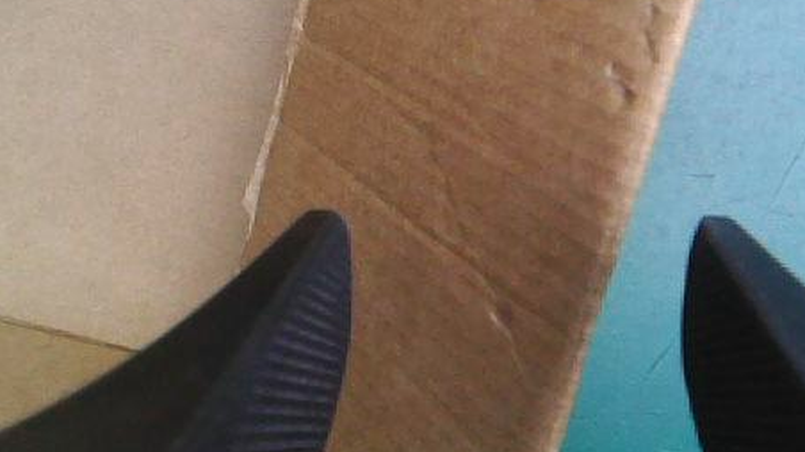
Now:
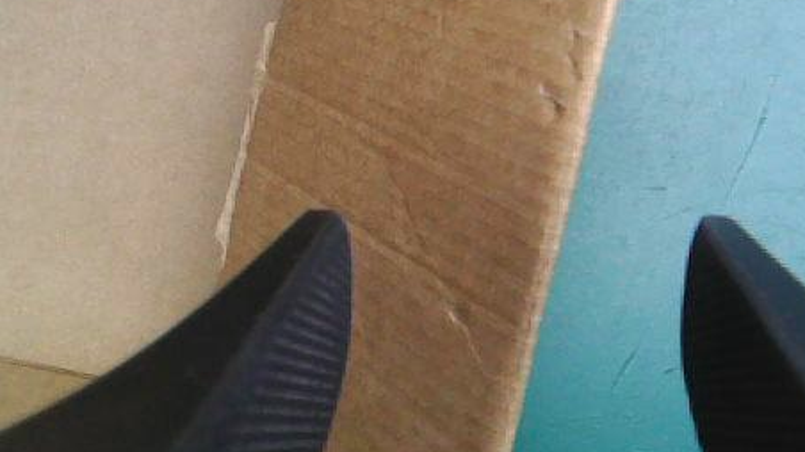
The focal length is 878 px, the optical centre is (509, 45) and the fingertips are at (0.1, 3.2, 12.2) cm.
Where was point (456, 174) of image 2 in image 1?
[505, 160]
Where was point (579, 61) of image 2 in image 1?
[656, 40]
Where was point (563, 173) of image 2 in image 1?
[630, 169]
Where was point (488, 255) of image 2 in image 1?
[538, 253]
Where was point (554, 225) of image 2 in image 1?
[616, 226]
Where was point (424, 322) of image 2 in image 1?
[462, 321]
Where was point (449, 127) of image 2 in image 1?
[500, 106]
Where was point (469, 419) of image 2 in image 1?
[506, 432]
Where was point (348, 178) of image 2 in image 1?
[386, 154]
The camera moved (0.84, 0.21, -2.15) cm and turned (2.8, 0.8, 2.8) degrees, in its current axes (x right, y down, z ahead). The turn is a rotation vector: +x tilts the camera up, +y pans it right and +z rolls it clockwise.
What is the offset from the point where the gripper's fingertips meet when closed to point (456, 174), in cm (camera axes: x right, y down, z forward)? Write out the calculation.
Match in image 1: (505, 160)
Lens distortion: small
Without the rotation = (505, 160) rotated by (-2.8, -0.8, -2.8) degrees = (499, 204)
Shift in x = 499 - 456 = 43 px
Pixels from centre = 499 - 509 = -10 px
Depth = (focal length · move right - pixels from centre · move ahead) / shift = (878 · 0.84 - (-10) · (-2.15)) / 43 = (737.52 - 21.5) / 43 = 716.02 / 43 = 16.7 cm
Right of the camera = (x - centre x) · depth / focal length = (456 - 509) · 16.7 / 878 = -1.0 cm
Down from the camera = (y - centre y) · depth / focal length = (174 - 45) · 16.7 / 878 = 2.5 cm
From the fingertips = (right, down, depth) - fingertips = (-1.0, 2.5, 16.7) - (0.1, 3.2, 12.2) = (-1.1, -0.7, 4.5) cm
Between the fingers? no
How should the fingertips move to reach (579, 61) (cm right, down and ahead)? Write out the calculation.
Match in image 1: (656, 40)
Lens distortion: small
Without the rotation = (656, 40) rotated by (-2.8, -0.8, -2.8) degrees = (644, 76)
Shift in x = 644 - 579 = 65 px
Pixels from centre = 644 - 509 = 135 px
Depth = (focal length · move right - pixels from centre · move ahead) / shift = (878 · 0.84 - 135 · (-2.15)) / 65 = (737.52 - (-290.25)) / 65 = 1027.77 / 65 = 15.8 cm
Right of the camera = (x - centre x) · depth / focal length = (579 - 509) · 15.8 / 878 = 1.3 cm
Down from the camera = (y - centre y) · depth / focal length = (61 - 45) · 15.8 / 878 = 0.3 cm
From the fingertips = (right, down, depth) - fingertips = (1.3, 0.3, 15.8) - (0.1, 3.2, 12.2) = (1.2, -2.9, 3.6) cm
Between the fingers? no
